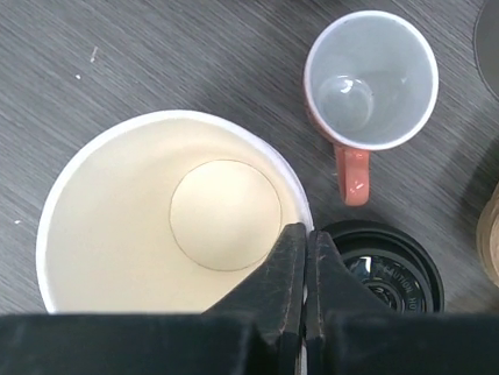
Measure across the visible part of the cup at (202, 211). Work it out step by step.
Real size ≈ 8.3 cm
Endpoints: (43, 211), (308, 211)
Size in pixels = 308 − 43 = 265 px
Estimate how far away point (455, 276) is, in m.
0.326
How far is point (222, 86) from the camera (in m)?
0.305
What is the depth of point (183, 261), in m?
0.201
